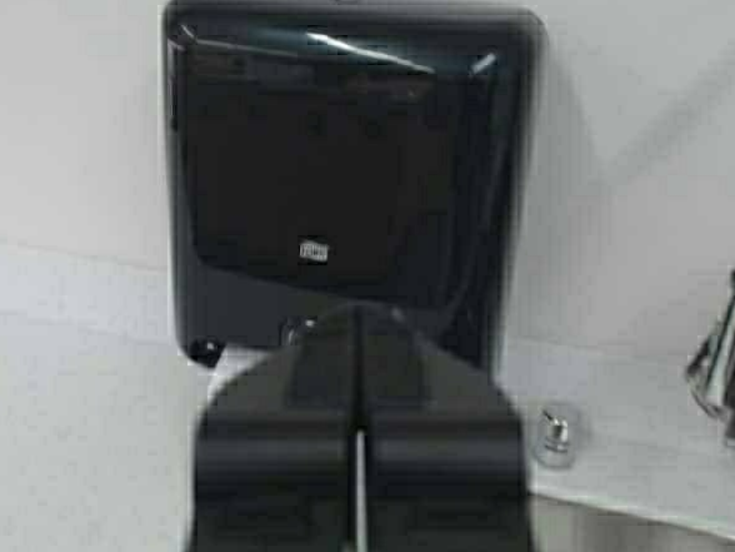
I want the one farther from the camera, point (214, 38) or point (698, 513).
point (698, 513)

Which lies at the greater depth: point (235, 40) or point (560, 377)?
Point (560, 377), it's more distant.

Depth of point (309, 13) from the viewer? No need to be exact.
I'd say 0.64 meters.

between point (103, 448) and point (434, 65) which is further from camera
Point (103, 448) lies farther out.

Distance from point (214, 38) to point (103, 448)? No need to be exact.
My estimate is 0.40 meters.

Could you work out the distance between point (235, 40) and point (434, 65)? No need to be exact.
I get 0.16 meters.

